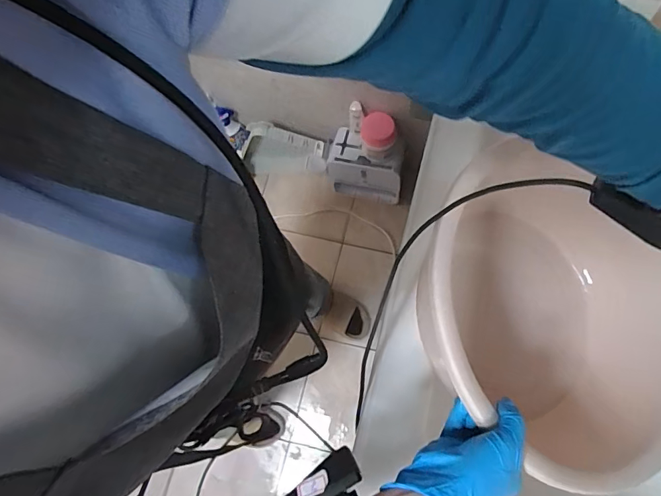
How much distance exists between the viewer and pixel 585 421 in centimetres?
53.3

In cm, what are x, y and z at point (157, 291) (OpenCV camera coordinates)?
(-10.1, 2.6, 27.9)

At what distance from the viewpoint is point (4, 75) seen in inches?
6.15

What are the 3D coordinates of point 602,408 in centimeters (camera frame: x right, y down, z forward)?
(36.8, 21.7, 54.0)

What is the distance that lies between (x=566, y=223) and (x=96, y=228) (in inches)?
21.66

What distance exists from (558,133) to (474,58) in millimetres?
78

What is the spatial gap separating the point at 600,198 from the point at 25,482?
0.36 m

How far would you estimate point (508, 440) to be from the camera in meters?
0.34

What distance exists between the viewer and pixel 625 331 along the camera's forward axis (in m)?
0.56

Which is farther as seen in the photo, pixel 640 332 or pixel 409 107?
pixel 409 107

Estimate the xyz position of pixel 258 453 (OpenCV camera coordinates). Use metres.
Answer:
(-0.196, 0.593, 1.306)

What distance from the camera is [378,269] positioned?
137.6 centimetres

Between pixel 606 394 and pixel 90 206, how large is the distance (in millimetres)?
628

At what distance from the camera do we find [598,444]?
518 mm

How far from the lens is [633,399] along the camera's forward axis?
0.53 metres

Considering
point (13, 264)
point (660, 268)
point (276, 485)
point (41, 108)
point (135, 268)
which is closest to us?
point (41, 108)

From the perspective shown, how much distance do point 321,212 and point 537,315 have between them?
3.092 feet

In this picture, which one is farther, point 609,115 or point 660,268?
point 660,268

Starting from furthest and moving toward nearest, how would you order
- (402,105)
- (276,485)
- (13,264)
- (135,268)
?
(276,485), (402,105), (135,268), (13,264)

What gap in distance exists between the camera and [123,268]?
25.2cm

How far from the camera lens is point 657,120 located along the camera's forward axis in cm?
19.4

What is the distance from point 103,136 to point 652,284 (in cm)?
64.1

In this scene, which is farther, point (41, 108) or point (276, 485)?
point (276, 485)
